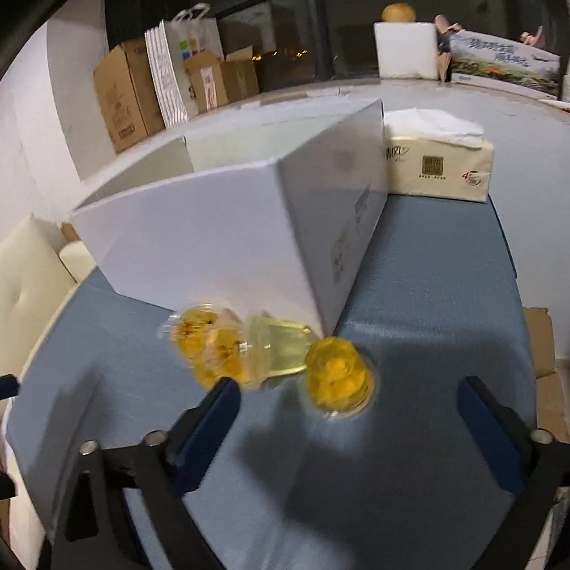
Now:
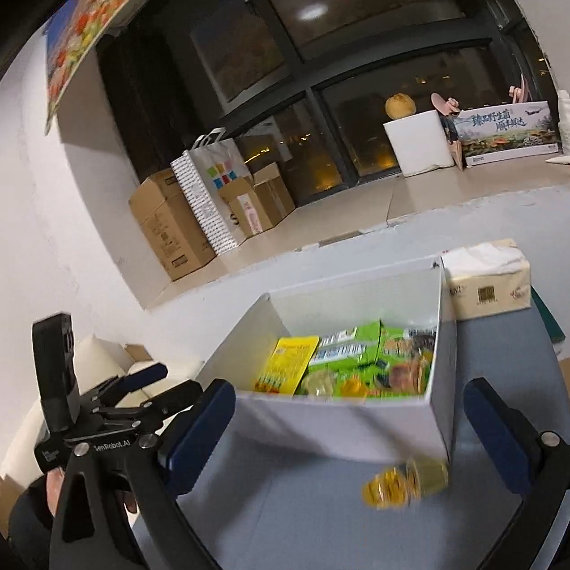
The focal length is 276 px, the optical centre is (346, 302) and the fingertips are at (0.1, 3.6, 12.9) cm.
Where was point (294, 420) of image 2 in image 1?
[132, 231]
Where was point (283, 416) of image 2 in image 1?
[119, 223]
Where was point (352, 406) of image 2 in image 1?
[179, 180]
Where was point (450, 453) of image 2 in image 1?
[333, 331]
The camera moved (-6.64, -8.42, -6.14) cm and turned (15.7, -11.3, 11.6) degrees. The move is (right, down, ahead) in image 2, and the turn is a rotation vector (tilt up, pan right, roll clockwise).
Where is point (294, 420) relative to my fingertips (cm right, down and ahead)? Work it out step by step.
In image 1: (132, 231)
Lens distortion: too large to triangulate
Depth ≈ 23.3 cm
Right of the camera ≈ -4.7 cm
Down from the camera ≈ 10.8 cm
From the fingertips = (right, down, depth) - fingertips = (-4.7, 10.8, 23.3) - (0.1, 3.6, 12.9) = (-4.8, 7.2, 10.4) cm
Between the fingers? no
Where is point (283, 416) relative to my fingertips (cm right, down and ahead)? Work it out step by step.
In image 1: (119, 223)
Lens distortion: too large to triangulate
Depth ≈ 23.4 cm
Right of the camera ≈ -5.8 cm
Down from the camera ≈ 10.5 cm
From the fingertips = (right, down, depth) - fingertips = (-5.8, 10.5, 23.4) - (0.1, 3.6, 12.9) = (-5.9, 6.9, 10.5) cm
Between the fingers? no
